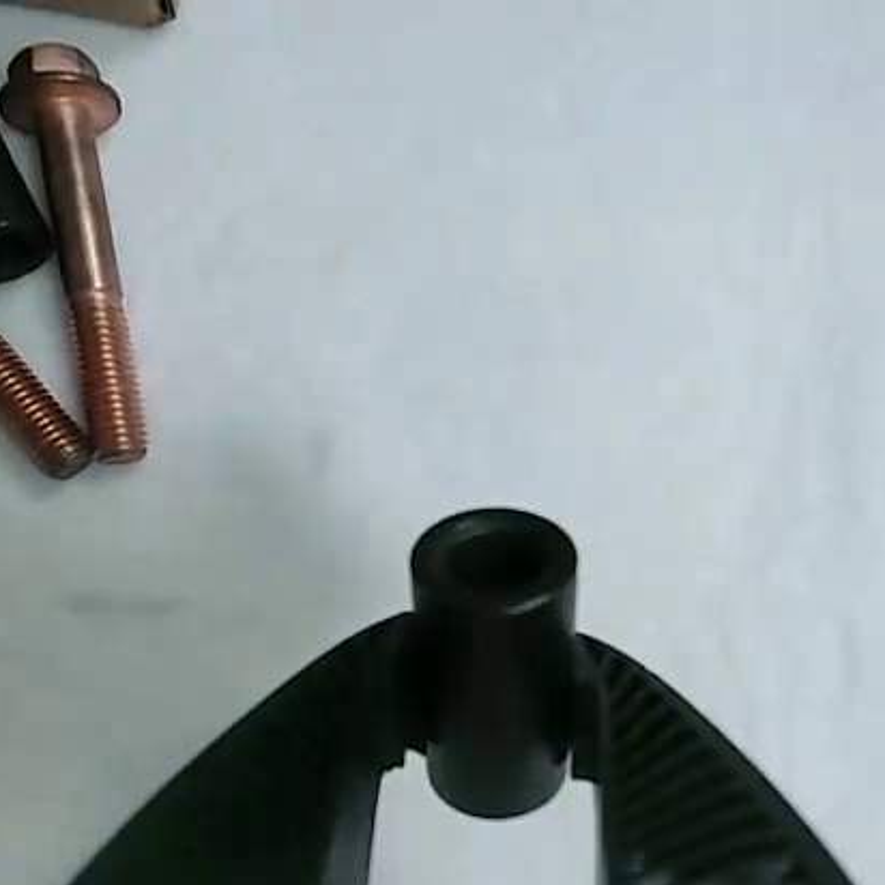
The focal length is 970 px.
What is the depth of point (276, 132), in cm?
19.0
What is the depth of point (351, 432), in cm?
18.0
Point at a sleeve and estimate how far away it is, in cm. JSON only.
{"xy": [497, 643], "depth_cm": 11.3}
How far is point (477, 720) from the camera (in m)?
0.121
